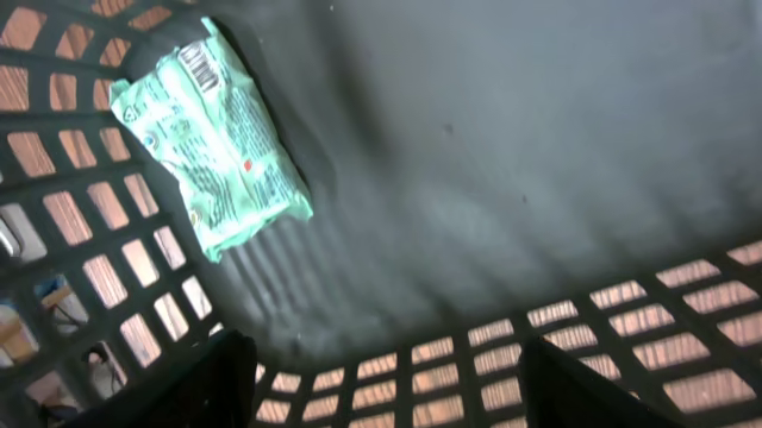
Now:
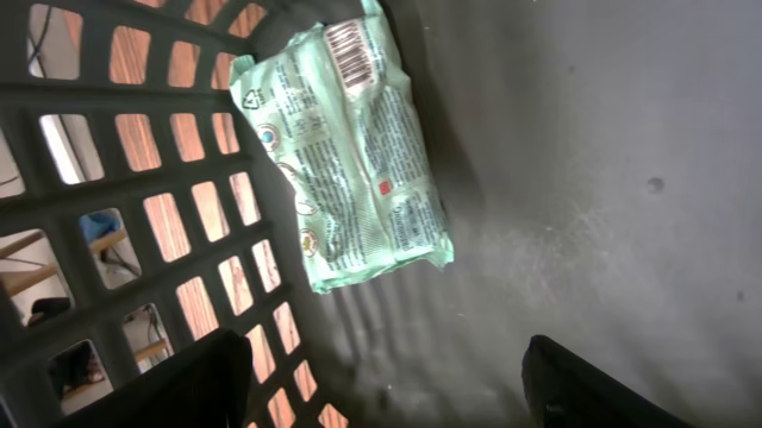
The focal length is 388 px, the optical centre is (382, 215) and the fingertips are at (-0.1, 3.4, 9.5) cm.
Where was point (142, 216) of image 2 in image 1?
[43, 212]
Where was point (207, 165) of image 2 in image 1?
[100, 170]
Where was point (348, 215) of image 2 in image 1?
[223, 192]
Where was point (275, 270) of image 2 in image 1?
[179, 251]
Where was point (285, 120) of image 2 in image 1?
[160, 126]
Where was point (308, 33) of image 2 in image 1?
[168, 56]
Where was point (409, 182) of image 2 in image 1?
[263, 157]
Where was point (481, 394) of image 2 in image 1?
[368, 322]
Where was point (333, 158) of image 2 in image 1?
[205, 150]
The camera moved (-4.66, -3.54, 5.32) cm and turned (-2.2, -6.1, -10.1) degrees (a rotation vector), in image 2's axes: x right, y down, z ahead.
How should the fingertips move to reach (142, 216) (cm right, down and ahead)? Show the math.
Same point in image 1: (43, 212)
Lens distortion: small
Without the rotation = (43, 212) rotated by (2.2, 6.1, 10.1) degrees = (115, 147)
Shift in y = 147 - 216 = -69 px
Pixels from centre = 147 - 215 = -68 px
Depth = (focal length * move down - pixels from centre * move ahead) / shift = (388 * (-3.54) - (-68) * 5.32) / (-69) = (-1373.52 - (-361.76)) / (-69) = -1011.76 / (-69) = 14.7 cm
Right of the camera = (x - centre x) * depth / focal length = (142 - 382) * 14.7 / 388 = -9.1 cm
Down from the camera = (y - centre y) * depth / focal length = (216 - 215) * 14.7 / 388 = 0.0 cm
From the fingertips = (right, down, depth) - fingertips = (-9.1, 0.0, 14.7) - (-0.1, 3.4, 9.5) = (-9.0, -3.4, 5.2) cm
If I closed now, would that point be between the fingertips? no
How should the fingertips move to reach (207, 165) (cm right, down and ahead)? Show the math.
Same point in image 1: (100, 170)
Lens distortion: small
Without the rotation = (100, 170) rotated by (2.2, 6.1, 10.1) degrees = (169, 116)
Shift in y = 116 - 165 = -49 px
Pixels from centre = 116 - 215 = -99 px
Depth = (focal length * move down - pixels from centre * move ahead) / shift = (388 * (-3.54) - (-99) * 5.32) / (-49) = (-1373.52 - (-526.68)) / (-49) = -846.84 / (-49) = 17.3 cm
Right of the camera = (x - centre x) * depth / focal length = (207 - 382) * 17.3 / 388 = -7.8 cm
Down from the camera = (y - centre y) * depth / focal length = (165 - 215) * 17.3 / 388 = -2.2 cm
From the fingertips = (right, down, depth) - fingertips = (-7.8, -2.2, 17.3) - (-0.1, 3.4, 9.5) = (-7.7, -5.6, 7.8) cm
If I closed now, would that point be between the fingertips? no
